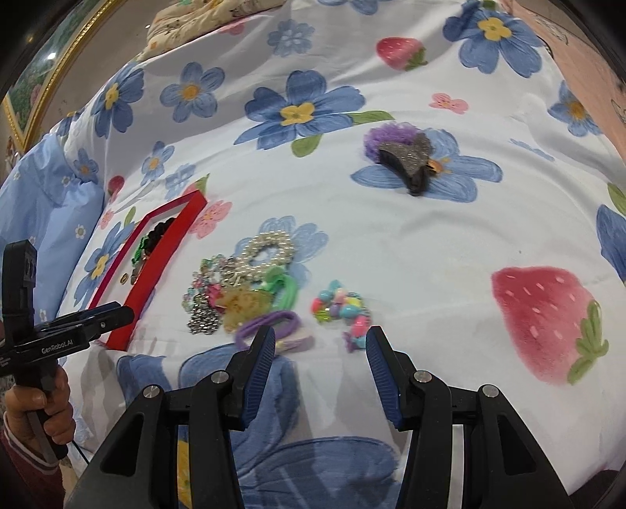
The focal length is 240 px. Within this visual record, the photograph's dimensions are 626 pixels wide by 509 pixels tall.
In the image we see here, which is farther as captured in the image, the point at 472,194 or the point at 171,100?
the point at 171,100

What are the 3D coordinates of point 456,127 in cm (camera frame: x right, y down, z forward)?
(21.9, -22.1, 28.5)

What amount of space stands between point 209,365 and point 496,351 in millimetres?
190

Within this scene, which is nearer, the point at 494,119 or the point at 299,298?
the point at 299,298

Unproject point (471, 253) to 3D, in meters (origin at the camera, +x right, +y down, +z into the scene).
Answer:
(0.123, -0.012, 0.164)

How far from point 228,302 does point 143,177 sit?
636 millimetres

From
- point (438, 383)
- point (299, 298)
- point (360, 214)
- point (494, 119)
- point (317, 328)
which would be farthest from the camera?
point (494, 119)

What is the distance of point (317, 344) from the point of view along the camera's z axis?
0.16 m

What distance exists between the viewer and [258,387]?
0.08 m

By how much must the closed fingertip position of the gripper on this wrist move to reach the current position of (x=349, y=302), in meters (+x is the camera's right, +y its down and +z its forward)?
(0.020, -0.014, 0.030)

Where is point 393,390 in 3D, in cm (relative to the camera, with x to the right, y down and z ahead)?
(2.7, 4.3, 7.4)

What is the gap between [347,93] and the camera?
412 millimetres

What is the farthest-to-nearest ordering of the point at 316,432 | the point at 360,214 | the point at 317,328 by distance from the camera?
the point at 360,214 → the point at 317,328 → the point at 316,432

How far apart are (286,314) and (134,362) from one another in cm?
15.9

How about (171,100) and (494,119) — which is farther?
(171,100)

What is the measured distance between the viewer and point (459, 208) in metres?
0.19

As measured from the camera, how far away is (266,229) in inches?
10.26

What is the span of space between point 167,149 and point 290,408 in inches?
27.13

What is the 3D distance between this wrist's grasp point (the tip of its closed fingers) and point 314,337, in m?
0.04

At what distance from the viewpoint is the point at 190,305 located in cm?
22.9

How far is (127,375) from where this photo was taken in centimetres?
16.2

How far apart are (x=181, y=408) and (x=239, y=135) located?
54.9cm

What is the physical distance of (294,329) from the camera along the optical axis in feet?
0.54

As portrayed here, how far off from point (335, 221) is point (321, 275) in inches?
2.46

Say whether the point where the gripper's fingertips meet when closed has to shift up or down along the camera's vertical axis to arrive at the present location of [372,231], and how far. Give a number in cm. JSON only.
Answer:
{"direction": "up", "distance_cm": 6.9}

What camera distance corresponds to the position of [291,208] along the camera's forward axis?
0.27m

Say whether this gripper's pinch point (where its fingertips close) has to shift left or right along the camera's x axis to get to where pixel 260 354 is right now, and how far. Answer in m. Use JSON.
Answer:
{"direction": "left", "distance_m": 0.025}
